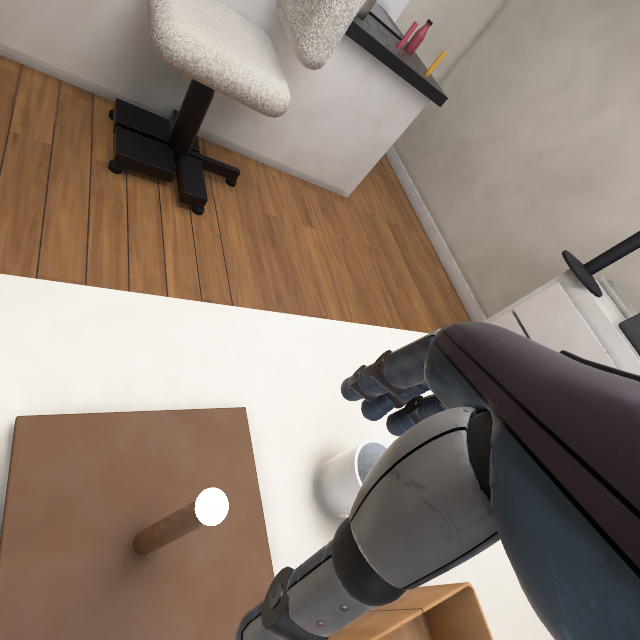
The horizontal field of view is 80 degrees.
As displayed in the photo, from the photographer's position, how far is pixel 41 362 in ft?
1.224

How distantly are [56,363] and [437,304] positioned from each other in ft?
8.310

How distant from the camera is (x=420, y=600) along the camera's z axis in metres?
0.402

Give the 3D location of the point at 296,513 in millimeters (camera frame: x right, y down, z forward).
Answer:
(-27, 226, 444)

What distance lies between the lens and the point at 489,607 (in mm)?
537

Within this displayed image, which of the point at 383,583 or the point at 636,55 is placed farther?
the point at 636,55

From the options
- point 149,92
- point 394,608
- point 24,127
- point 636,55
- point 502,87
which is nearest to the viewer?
point 394,608

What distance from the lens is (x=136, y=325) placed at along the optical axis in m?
0.452

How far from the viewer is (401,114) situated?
88.67 inches

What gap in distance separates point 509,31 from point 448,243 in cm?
163.7

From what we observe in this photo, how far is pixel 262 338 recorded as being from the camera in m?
0.555

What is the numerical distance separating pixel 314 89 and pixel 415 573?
7.524 ft

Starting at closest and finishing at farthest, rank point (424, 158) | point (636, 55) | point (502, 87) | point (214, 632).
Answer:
point (214, 632)
point (636, 55)
point (502, 87)
point (424, 158)

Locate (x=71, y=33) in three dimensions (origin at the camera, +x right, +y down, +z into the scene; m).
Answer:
(-1.008, -1.162, 1.543)

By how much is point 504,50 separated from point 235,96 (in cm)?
263.1

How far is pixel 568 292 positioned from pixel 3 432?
1966 mm

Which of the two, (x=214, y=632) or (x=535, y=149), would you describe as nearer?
(x=214, y=632)

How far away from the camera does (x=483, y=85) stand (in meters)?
3.030

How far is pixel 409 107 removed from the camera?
2226mm

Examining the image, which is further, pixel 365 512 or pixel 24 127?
pixel 24 127

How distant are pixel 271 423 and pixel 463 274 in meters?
2.815

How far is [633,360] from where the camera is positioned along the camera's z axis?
150.0cm

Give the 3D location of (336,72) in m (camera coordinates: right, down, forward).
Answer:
(0.084, -1.266, 1.946)
